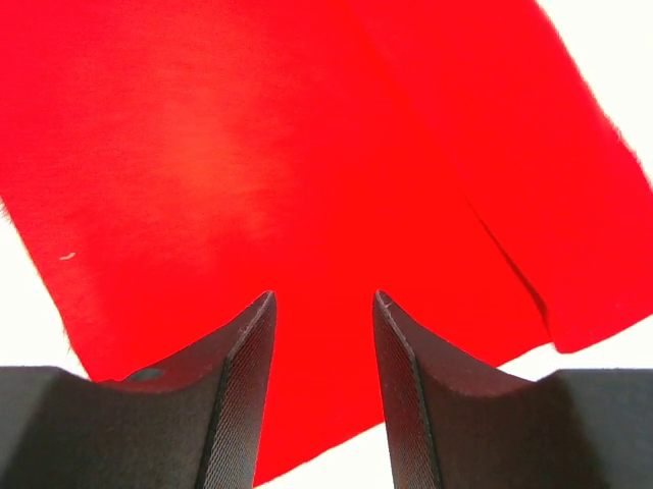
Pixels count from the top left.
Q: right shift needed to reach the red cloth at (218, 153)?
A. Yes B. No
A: B. No
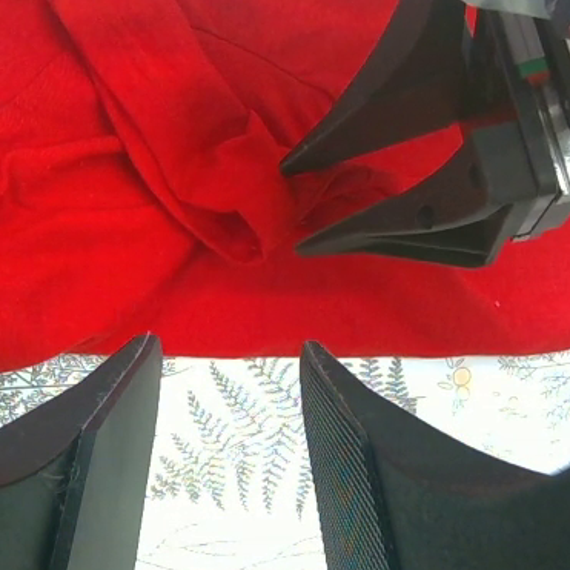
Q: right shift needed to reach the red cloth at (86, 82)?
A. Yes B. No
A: B. No
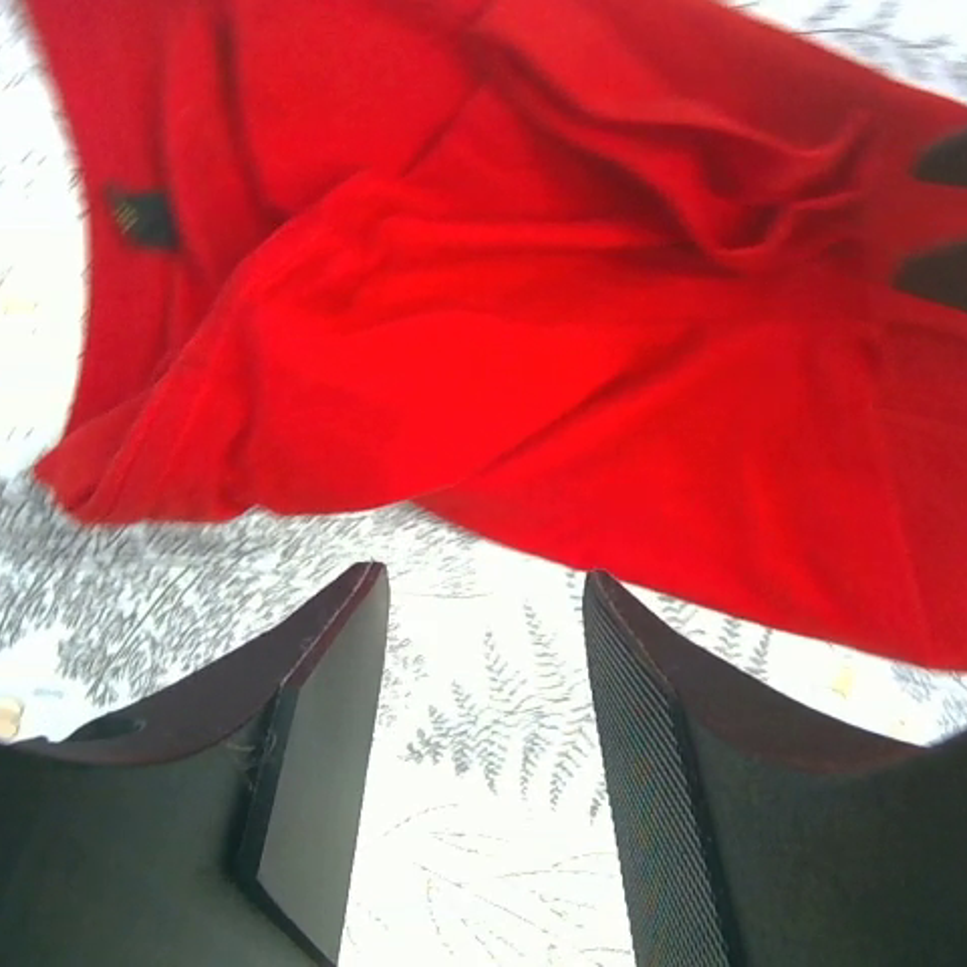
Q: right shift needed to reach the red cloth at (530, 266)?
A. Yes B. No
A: A. Yes
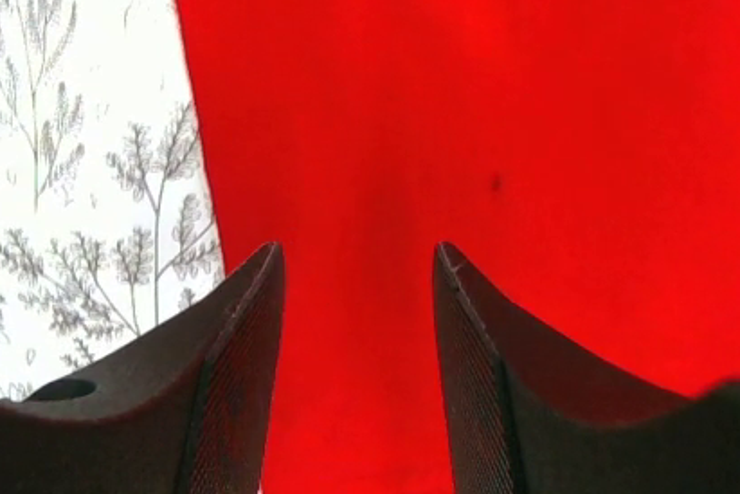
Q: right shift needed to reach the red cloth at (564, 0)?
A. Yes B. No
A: A. Yes
